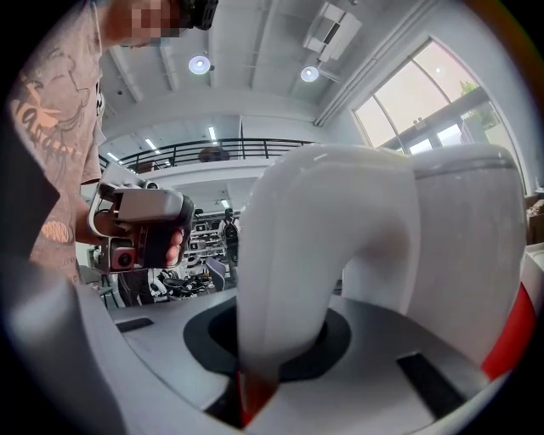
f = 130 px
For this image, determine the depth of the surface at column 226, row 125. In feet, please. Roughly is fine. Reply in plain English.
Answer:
Looks like 12 feet.
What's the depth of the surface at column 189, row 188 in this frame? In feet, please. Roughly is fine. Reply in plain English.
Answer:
The depth is 9 feet.
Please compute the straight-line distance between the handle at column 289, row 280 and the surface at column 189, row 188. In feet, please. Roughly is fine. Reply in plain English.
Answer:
approx 11 feet
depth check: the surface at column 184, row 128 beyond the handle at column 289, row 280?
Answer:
yes
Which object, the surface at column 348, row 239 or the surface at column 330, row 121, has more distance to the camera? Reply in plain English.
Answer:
The surface at column 330, row 121 sits farther back.
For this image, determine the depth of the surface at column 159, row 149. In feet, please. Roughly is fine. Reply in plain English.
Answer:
8 feet or so.
